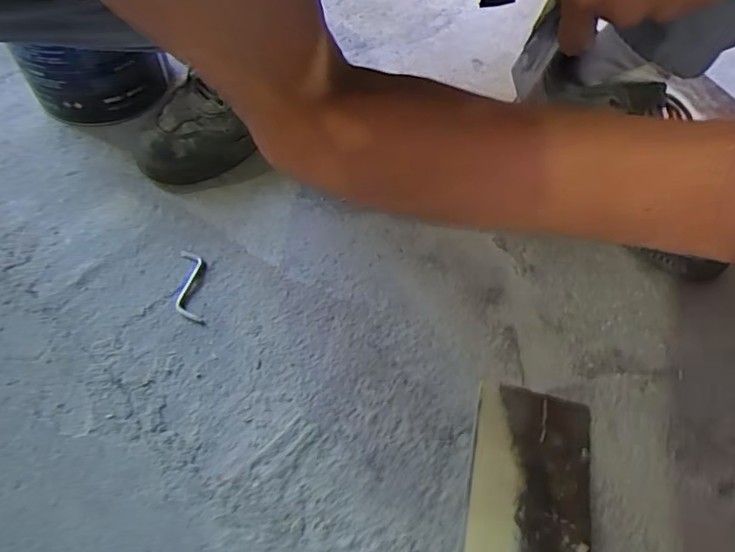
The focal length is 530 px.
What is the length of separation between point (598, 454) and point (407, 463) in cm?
14.8

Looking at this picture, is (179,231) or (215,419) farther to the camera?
(179,231)

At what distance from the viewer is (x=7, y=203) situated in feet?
1.76

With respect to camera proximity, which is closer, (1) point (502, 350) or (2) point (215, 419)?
(2) point (215, 419)

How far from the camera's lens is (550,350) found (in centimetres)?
45.6

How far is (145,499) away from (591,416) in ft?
1.11

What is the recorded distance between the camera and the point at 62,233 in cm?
52.0

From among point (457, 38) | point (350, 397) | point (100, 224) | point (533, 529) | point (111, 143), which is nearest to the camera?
point (533, 529)

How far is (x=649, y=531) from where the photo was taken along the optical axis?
1.247ft

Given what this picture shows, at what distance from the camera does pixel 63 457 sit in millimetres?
378

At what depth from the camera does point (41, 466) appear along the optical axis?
37.1 centimetres

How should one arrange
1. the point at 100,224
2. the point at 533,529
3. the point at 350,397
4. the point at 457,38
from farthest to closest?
1. the point at 457,38
2. the point at 100,224
3. the point at 350,397
4. the point at 533,529

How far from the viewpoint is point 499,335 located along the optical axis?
18.17 inches

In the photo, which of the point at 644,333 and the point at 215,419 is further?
the point at 644,333

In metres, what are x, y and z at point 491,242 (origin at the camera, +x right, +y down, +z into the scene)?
(0.120, -0.033, 0.516)

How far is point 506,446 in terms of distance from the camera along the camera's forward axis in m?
0.41

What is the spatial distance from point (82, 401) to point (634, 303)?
470 millimetres

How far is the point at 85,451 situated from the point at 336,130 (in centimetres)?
29.0

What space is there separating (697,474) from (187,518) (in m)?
0.37

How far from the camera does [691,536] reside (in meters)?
0.38

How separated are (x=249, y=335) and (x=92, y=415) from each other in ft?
0.43

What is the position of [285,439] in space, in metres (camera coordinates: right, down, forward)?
(-0.061, 0.122, 0.396)

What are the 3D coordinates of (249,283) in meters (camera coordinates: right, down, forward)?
(-0.107, 0.007, 0.480)
